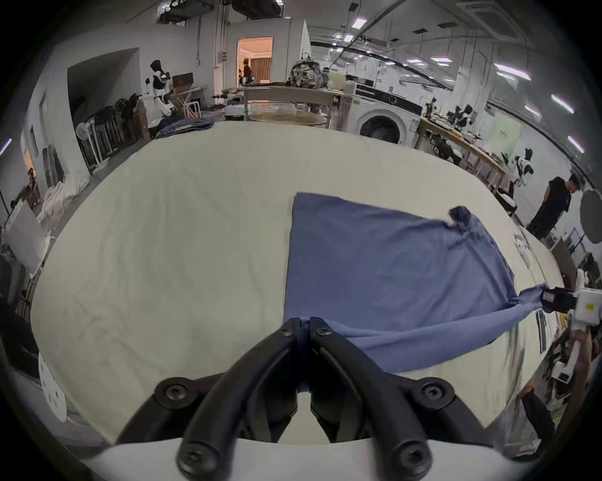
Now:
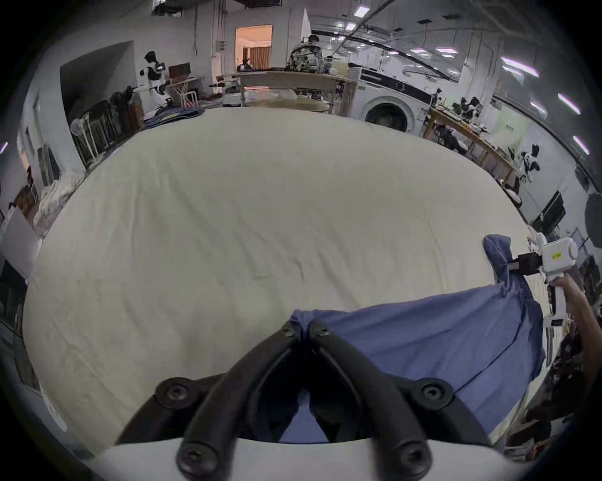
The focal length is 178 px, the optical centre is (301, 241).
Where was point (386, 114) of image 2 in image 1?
[380, 126]
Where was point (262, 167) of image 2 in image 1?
[270, 176]
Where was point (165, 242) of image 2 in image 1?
[194, 230]
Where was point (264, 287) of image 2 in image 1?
[275, 260]
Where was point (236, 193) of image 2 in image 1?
[250, 196]
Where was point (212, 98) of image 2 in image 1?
[214, 108]
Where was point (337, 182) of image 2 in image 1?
[330, 188]
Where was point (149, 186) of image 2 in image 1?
[174, 188]
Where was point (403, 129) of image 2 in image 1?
[396, 140]
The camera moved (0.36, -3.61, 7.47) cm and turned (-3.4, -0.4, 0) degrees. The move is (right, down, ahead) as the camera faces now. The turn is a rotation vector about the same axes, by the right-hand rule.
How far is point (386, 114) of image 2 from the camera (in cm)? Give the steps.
Match in image 1: (380, 126)
Lens distortion: too large to triangulate
Estimated depth: about 100.9 cm
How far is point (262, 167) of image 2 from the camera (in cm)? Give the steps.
Match in image 1: (270, 176)
Lens distortion: small
Corrected for the turn = (270, 176) rotated by (3.4, 0.4, 0) degrees = (271, 164)
Shift in x = 271 - 262 = 9 px, too small to triangulate
Estimated depth: about 31.8 cm
